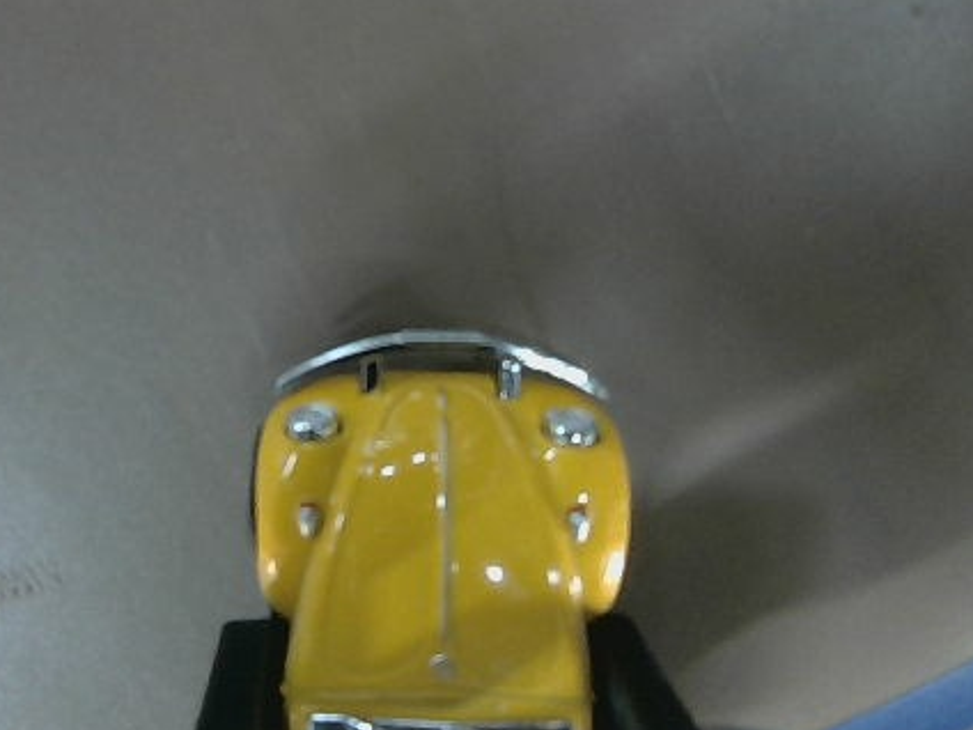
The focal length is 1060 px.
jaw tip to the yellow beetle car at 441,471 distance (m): 0.044
